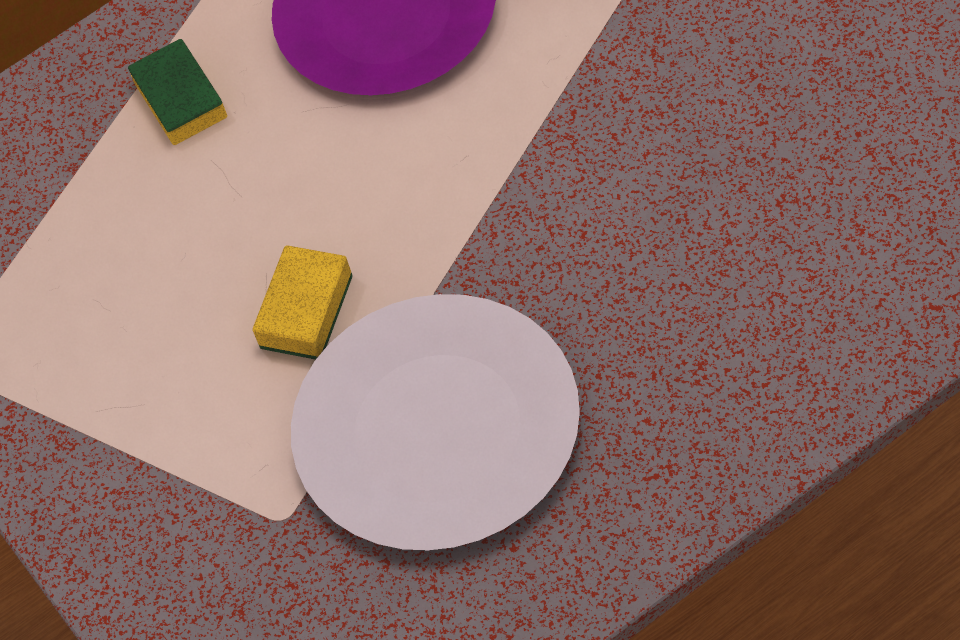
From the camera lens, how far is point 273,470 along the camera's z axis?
8.285 feet

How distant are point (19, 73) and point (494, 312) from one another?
1.985ft

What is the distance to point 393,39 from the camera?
276.1 cm

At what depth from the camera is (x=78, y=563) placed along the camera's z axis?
2.506m

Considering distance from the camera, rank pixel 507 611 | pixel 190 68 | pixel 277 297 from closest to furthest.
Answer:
pixel 507 611 → pixel 277 297 → pixel 190 68

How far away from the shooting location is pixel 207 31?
2806mm

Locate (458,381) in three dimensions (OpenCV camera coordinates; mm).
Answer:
(-20, 57, 2541)

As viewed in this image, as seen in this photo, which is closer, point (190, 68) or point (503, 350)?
point (503, 350)

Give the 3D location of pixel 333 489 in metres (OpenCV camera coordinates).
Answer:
(-0.133, 0.154, 2.488)

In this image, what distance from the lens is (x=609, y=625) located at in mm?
2396

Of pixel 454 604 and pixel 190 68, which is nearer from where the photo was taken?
pixel 454 604

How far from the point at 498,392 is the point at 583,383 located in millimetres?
79

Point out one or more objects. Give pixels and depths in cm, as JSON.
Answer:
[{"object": "sponge", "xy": [302, 302], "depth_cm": 257.4}]

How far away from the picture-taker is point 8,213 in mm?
2725

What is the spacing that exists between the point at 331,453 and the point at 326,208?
28.0 centimetres

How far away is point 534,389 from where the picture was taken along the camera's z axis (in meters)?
2.518

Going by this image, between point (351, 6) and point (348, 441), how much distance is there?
0.509 metres

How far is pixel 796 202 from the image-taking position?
102.21 inches
